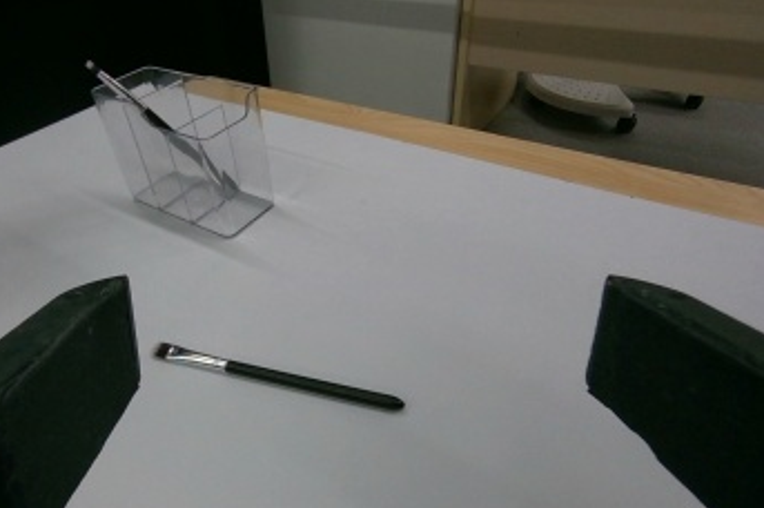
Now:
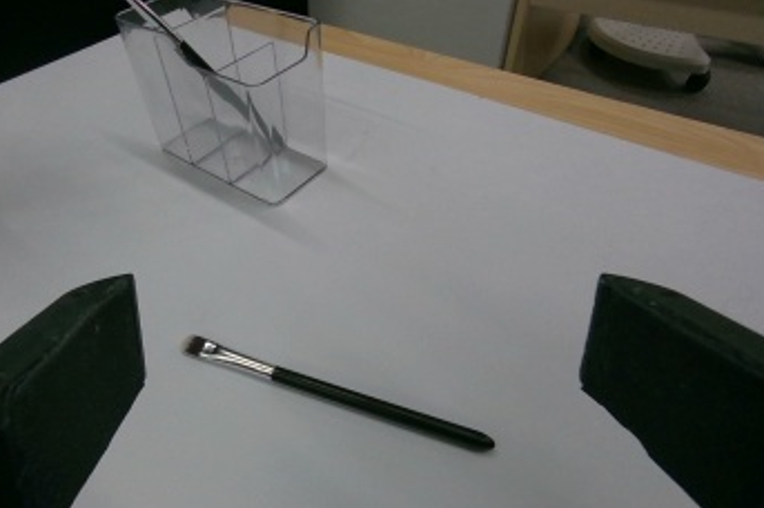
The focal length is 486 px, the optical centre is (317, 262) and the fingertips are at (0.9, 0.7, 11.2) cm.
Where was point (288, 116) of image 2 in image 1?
[239, 165]
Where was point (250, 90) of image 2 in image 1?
[202, 143]
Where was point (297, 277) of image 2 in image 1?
[249, 293]
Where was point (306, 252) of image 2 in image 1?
[257, 273]
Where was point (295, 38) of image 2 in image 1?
[241, 101]
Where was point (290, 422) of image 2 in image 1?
[242, 402]
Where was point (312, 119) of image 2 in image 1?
[260, 166]
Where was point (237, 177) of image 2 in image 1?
[197, 217]
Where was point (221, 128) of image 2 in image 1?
[183, 178]
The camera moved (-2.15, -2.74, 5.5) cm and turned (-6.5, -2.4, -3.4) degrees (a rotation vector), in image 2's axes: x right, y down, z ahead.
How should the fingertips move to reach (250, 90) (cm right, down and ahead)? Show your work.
Same point in image 1: (202, 143)
Lens distortion: small
Corrected for the turn = (202, 143) rotated by (6.5, 2.4, 3.4) degrees = (229, 78)
Parallax in x = 229 - 250 = -21 px
Pixels from centre = 229 - 317 = -88 px
Depth = (focal length × move right - pixels from centre × move ahead) / parallax = (486 × (-2.15) - (-88) × 5.5) / (-21) = (-1044.9 - (-484)) / (-21) = -560.9 / (-21) = 26.7 cm
Right of the camera = (x - centre x) × depth / focal length = (250 - 317) × 26.7 / 486 = -3.7 cm
Down from the camera = (y - centre y) × depth / focal length = (90 - 262) × 26.7 / 486 = -9.4 cm
From the fingertips = (right, down, depth) - fingertips = (-3.7, -9.4, 26.7) - (0.9, 0.7, 11.2) = (-4.6, -10.1, 15.5) cm
Between the fingers? no
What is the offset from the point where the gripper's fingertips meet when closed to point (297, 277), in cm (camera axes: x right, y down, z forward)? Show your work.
Same point in image 1: (249, 293)
Lens distortion: small
Corrected for the turn = (249, 293) rotated by (6.5, 2.4, 3.4) degrees = (270, 234)
Parallax in y = 234 - 277 = -43 px
Pixels from centre = 234 - 262 = -28 px
Depth = (focal length × move down - pixels from centre × move ahead) / parallax = (486 × (-2.74) - (-28) × 5.5) / (-43) = (-1331.64 - (-154)) / (-43) = -1177.64 / (-43) = 27.4 cm
Right of the camera = (x - centre x) × depth / focal length = (297 - 317) × 27.4 / 486 = -1.1 cm
Down from the camera = (y - centre y) × depth / focal length = (277 - 262) × 27.4 / 486 = 0.8 cm
From the fingertips = (right, down, depth) - fingertips = (-1.1, 0.8, 27.4) - (0.9, 0.7, 11.2) = (-2.0, 0.1, 16.2) cm
Between the fingers? no
